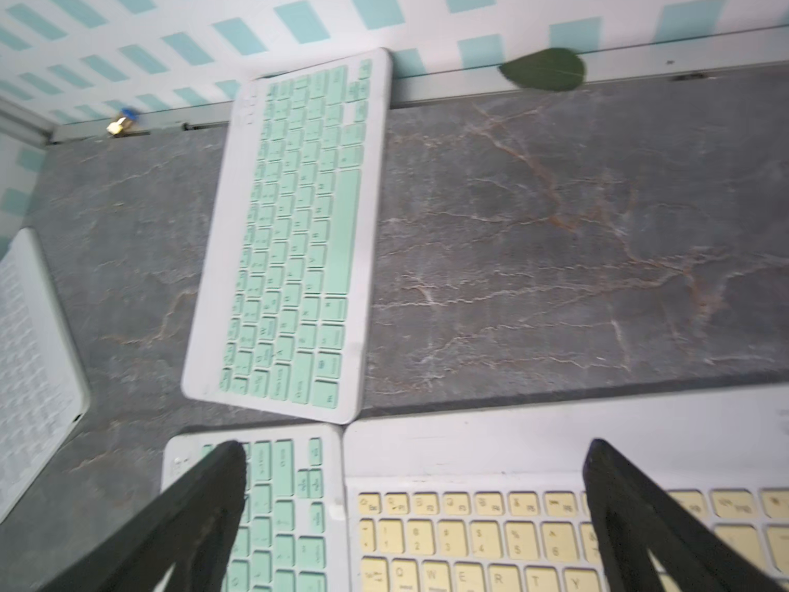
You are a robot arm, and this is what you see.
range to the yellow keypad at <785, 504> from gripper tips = 0.16m.
